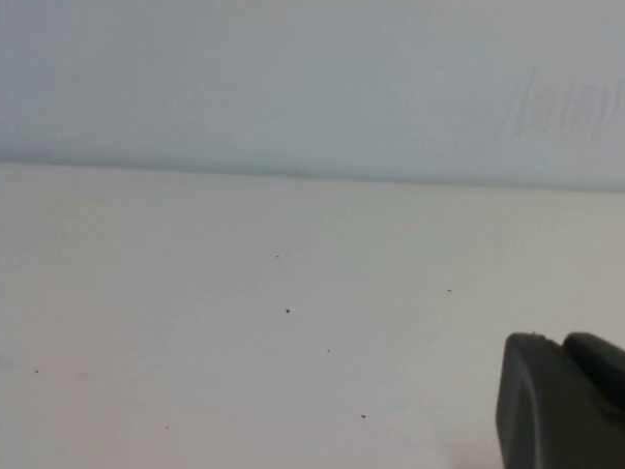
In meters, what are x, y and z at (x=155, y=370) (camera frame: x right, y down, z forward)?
(-0.104, 0.090, 0.414)

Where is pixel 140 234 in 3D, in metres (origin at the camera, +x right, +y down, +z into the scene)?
(-0.164, 0.000, 0.596)

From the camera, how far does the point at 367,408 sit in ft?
1.263

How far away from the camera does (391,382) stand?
0.408m

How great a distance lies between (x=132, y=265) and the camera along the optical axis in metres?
0.540

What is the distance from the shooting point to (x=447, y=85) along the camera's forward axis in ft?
2.258

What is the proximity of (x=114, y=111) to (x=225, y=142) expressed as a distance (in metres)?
0.123

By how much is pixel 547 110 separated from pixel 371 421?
18.70 inches

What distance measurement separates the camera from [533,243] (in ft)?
2.046

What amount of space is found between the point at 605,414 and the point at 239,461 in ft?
0.955

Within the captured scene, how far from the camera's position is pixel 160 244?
0.579 meters

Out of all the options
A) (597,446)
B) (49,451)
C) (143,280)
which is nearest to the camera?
(597,446)

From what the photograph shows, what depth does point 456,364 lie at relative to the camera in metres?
0.428

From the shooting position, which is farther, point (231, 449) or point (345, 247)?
point (345, 247)

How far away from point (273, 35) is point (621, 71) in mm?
378

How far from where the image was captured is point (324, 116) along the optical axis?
2.308 feet

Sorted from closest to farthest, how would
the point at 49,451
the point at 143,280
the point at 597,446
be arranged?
1. the point at 597,446
2. the point at 49,451
3. the point at 143,280

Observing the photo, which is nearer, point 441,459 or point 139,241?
point 441,459

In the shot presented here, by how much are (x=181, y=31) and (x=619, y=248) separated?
0.491 meters

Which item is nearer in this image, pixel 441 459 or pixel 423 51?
pixel 441 459

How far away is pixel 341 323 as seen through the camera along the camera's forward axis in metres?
0.472

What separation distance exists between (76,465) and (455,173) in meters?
0.540

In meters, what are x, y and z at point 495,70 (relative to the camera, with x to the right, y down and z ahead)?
(0.197, -0.177, 0.682)
